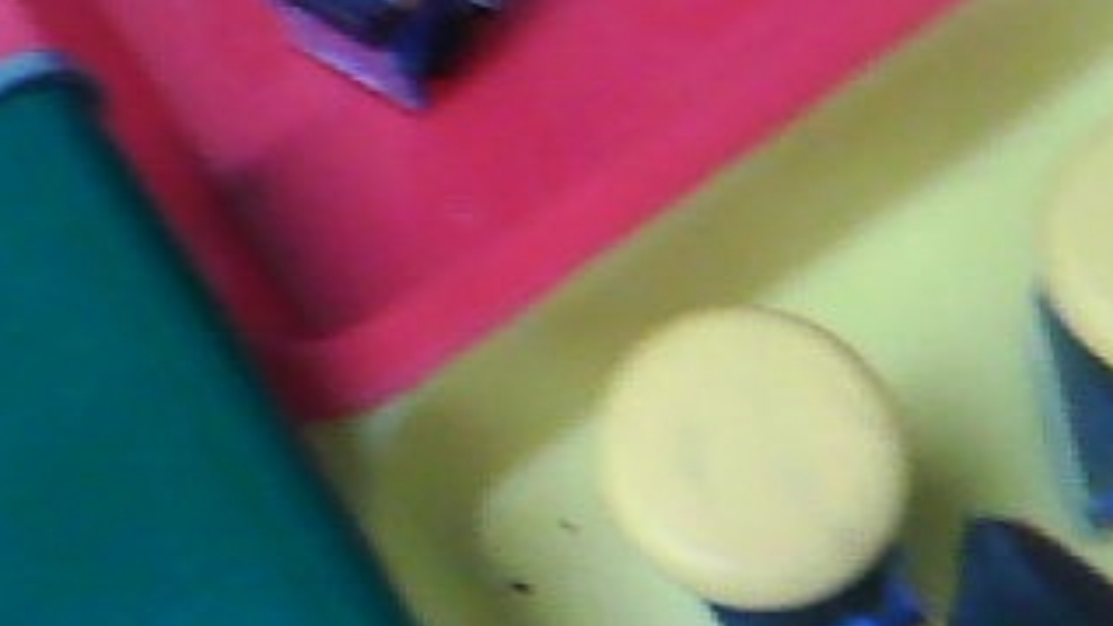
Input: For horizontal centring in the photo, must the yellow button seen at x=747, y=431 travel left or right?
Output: left
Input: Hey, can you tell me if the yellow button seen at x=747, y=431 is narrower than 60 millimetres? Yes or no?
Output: yes
